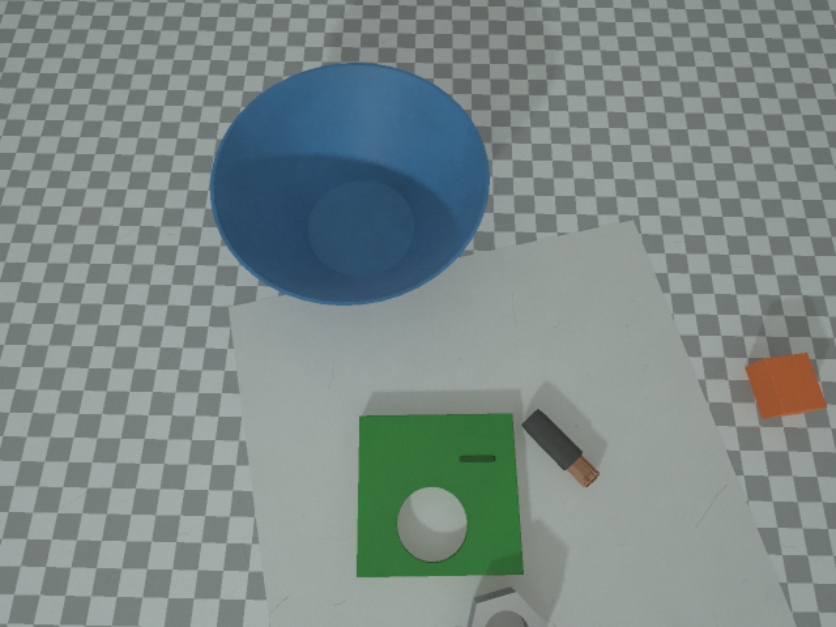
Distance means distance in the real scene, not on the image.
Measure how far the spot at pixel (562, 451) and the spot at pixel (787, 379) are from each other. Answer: Approx. 0.14 m
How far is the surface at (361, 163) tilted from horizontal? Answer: Approx. 56 degrees
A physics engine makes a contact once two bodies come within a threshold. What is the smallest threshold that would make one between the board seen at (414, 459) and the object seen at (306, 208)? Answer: Approx. 0.07 m
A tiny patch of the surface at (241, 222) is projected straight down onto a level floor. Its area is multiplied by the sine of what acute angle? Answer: Approx. 33 degrees
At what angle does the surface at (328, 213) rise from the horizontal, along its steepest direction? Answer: Approx. 0 degrees
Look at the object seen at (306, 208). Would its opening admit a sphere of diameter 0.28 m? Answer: No
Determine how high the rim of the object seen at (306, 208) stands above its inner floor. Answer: Approx. 0.07 m
